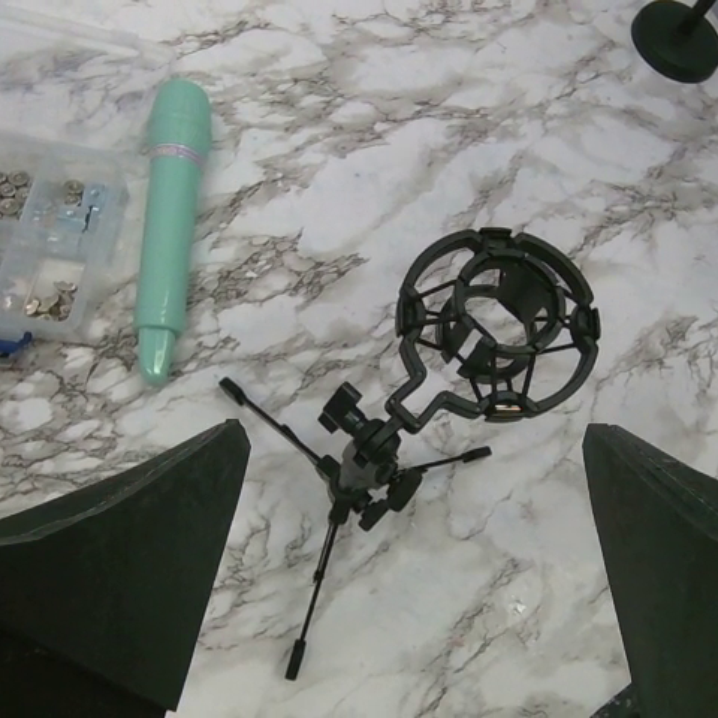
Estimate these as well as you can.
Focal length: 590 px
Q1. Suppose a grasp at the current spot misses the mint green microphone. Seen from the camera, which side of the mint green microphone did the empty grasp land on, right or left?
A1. right

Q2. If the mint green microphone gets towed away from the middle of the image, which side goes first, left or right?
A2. left

